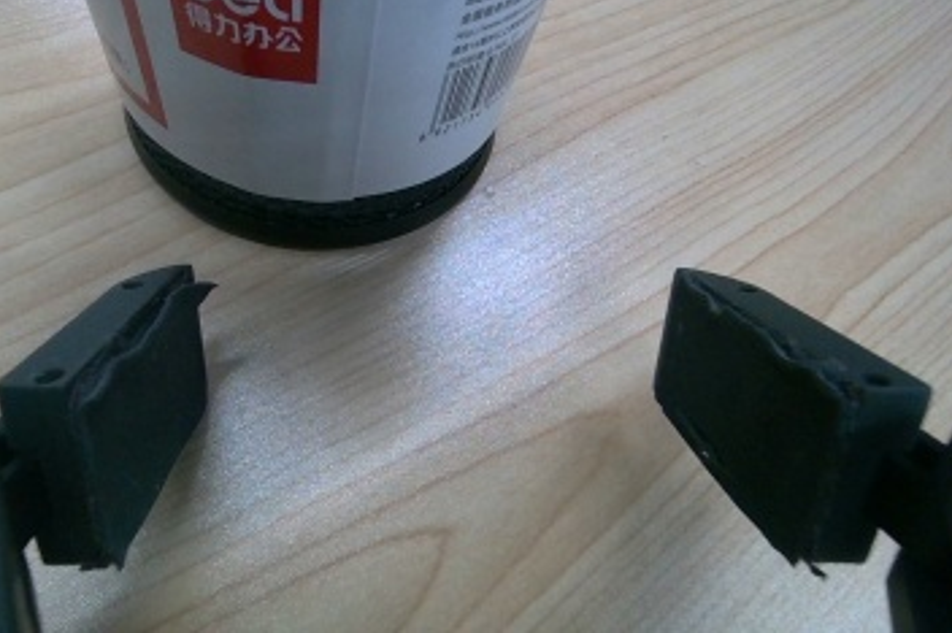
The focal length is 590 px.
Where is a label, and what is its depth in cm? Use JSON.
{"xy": [320, 90], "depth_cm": 8.4}
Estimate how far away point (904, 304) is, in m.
0.13
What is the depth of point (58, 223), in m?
0.11
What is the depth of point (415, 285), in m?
0.12
